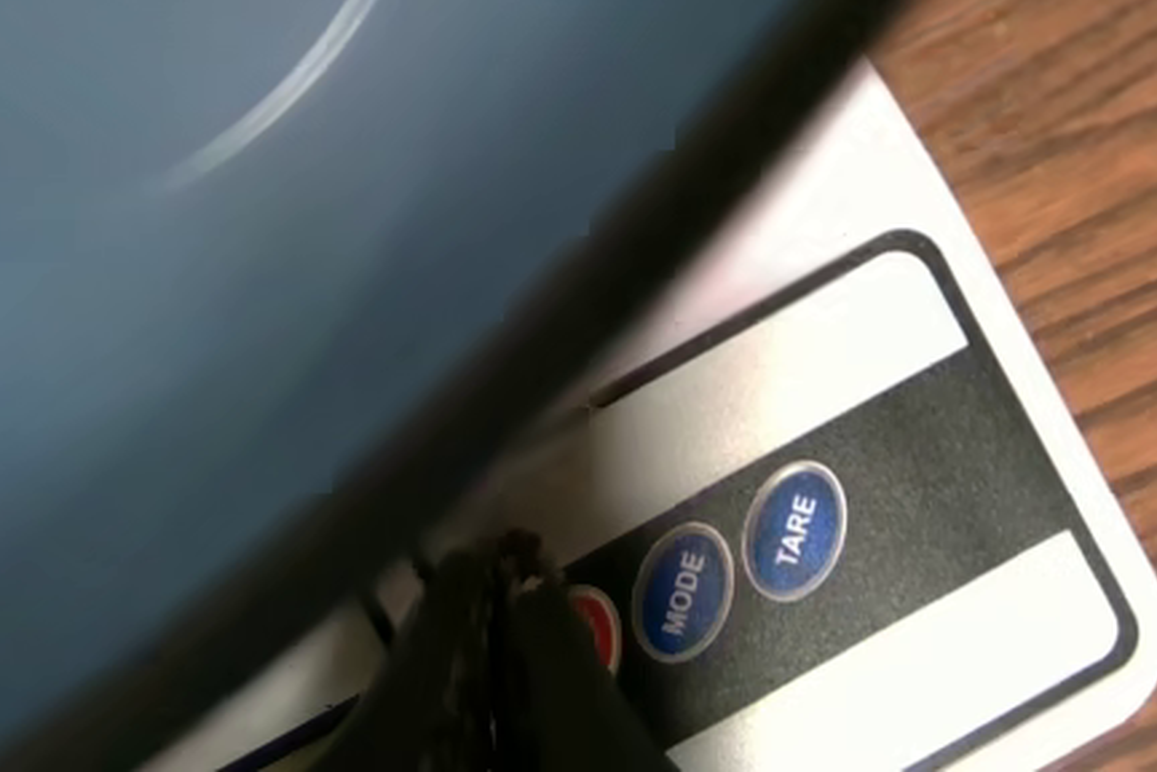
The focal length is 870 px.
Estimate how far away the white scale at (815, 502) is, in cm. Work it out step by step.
True size ≈ 7.0 cm
Edges: (655, 312), (1110, 727)
Size in the image = √((1110 − 655)² + (727 − 312)²) = 616 px
Distance = focal length × true size / size in the image = 870 × 7.0 / 616 = 9.9 cm
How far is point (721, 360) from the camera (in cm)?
9.7
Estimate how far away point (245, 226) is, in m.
0.109
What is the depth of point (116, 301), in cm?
10.8
